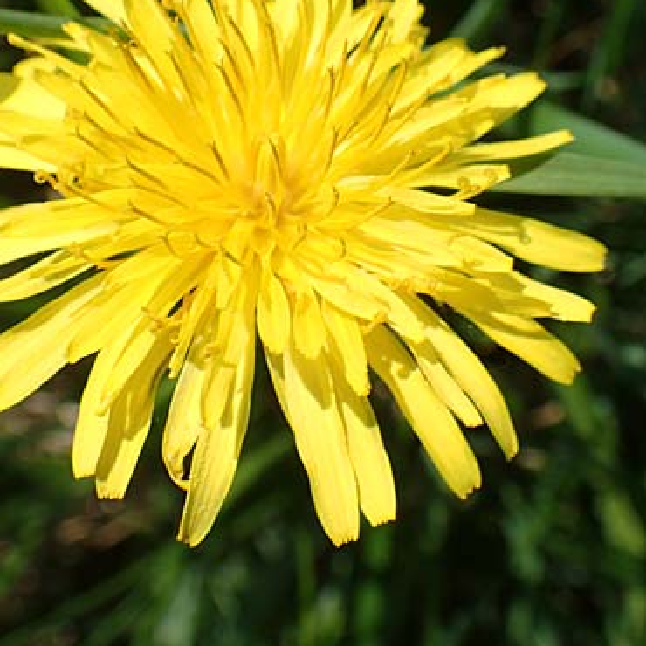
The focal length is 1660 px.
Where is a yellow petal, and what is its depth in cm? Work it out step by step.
Position in the image: (219, 453)
Edges: (189, 543), (254, 336)
Span in pixels = √((254 − 189)² + (543 − 336)²) = 217 px
Real span ≈ 1.1 cm
Depth = focal length × real span ÷ span in pixels = 1660 × 1.1 ÷ 217 = 8.4 cm
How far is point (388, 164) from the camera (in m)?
0.083
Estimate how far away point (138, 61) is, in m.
0.084
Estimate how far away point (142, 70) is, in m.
0.082
